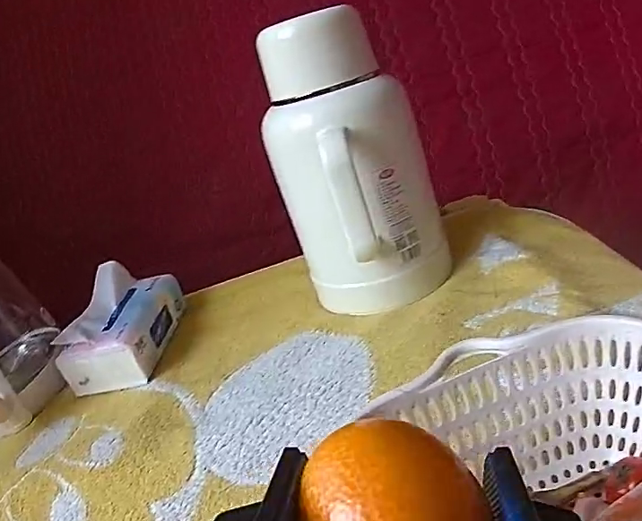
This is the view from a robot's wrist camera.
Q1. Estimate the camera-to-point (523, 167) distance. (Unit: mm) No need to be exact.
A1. 903

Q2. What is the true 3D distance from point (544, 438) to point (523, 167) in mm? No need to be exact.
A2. 749

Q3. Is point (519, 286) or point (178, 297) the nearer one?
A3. point (519, 286)

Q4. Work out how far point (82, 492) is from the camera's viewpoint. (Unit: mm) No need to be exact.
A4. 354

